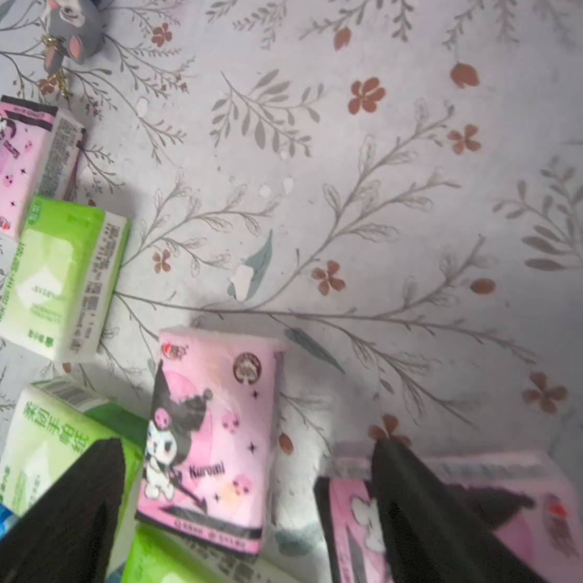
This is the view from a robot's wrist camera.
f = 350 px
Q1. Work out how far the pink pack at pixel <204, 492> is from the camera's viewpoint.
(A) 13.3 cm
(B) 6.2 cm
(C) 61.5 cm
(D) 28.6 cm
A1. (A) 13.3 cm

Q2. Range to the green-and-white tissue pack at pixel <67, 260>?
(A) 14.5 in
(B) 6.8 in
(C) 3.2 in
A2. (B) 6.8 in

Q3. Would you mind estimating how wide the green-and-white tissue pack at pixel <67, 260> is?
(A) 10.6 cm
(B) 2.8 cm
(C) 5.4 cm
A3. (C) 5.4 cm

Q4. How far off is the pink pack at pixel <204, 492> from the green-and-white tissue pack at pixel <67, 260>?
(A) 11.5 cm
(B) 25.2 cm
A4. (A) 11.5 cm

